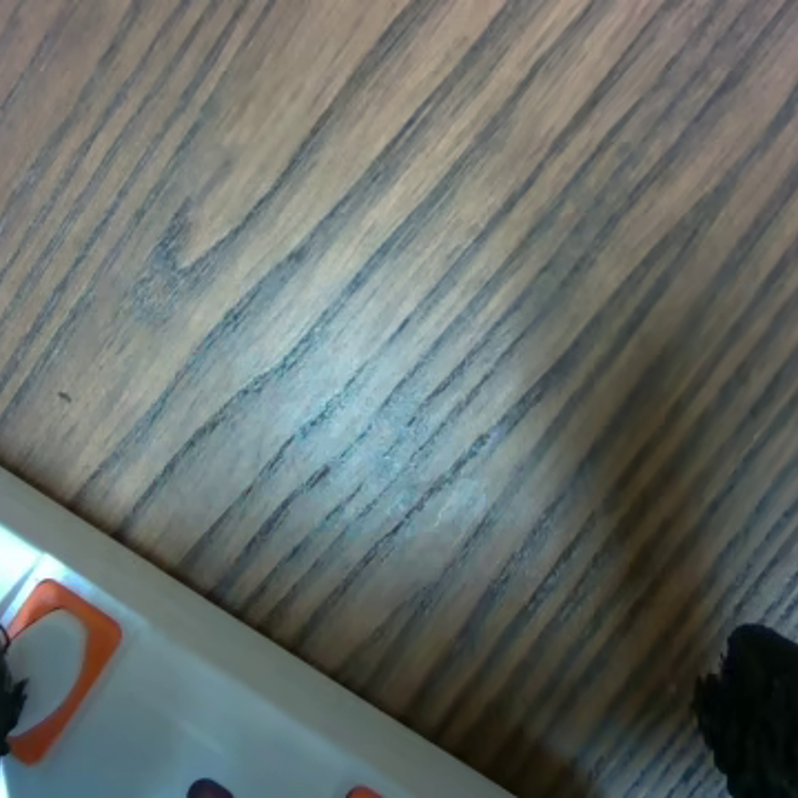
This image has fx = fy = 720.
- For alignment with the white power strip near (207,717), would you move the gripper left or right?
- I'd say left.
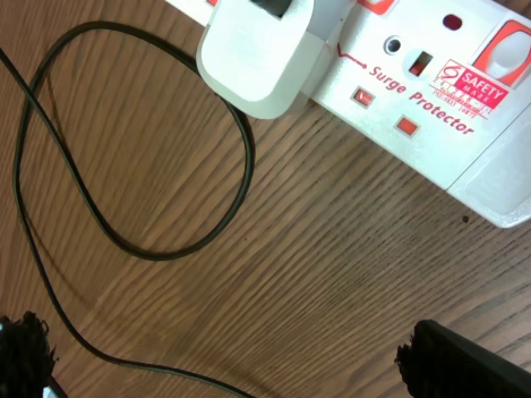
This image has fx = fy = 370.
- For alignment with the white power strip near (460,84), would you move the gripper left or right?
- I'd say right.
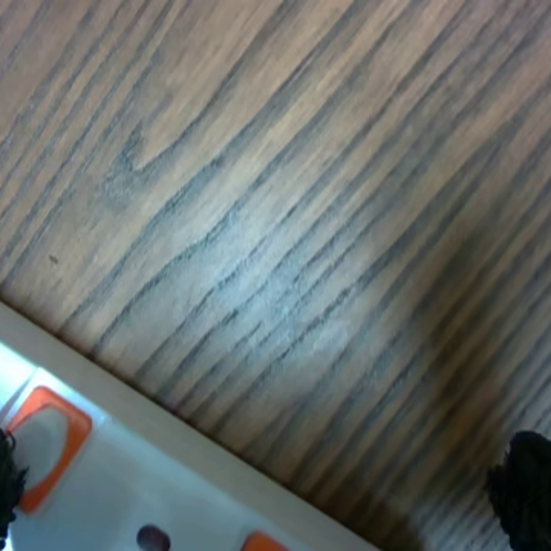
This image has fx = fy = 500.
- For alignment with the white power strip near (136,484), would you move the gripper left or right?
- I'd say left.
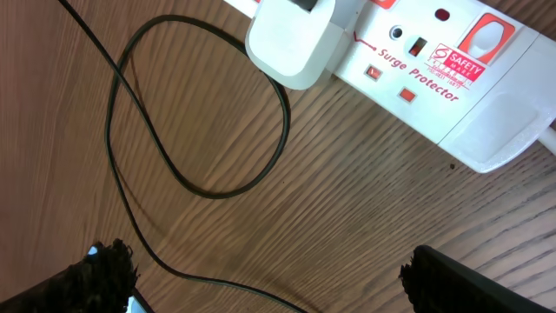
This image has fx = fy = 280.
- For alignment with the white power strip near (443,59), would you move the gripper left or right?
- I'd say right.
